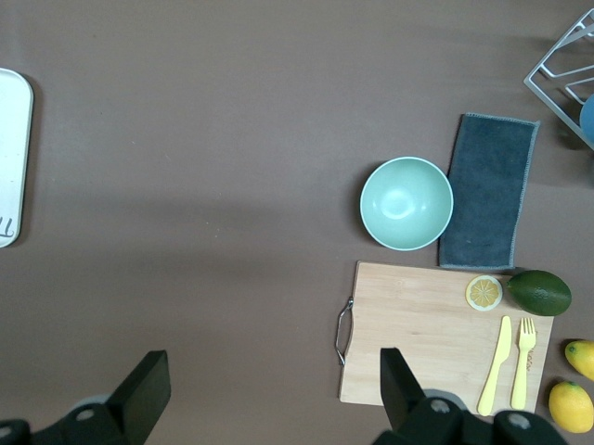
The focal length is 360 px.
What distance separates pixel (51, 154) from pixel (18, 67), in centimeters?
13.2 cm
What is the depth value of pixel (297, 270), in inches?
22.4 in
